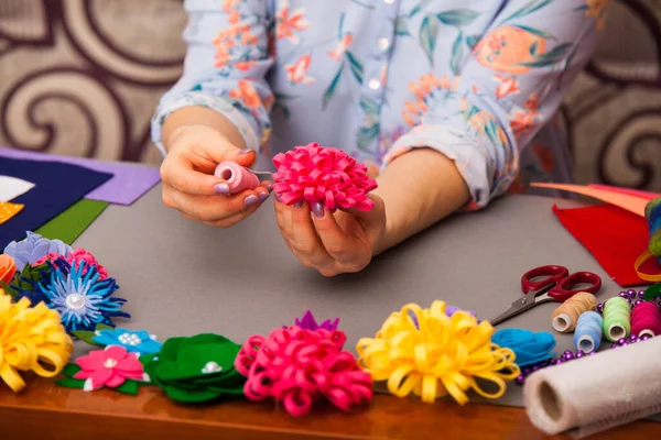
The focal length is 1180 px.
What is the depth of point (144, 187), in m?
1.23
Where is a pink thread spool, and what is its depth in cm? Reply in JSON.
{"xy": [236, 176], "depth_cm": 100.9}
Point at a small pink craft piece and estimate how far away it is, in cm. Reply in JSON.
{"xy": [302, 370], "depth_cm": 85.2}
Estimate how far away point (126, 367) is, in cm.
88.5
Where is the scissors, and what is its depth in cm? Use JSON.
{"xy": [549, 288], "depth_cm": 102.6}
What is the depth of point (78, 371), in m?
0.89
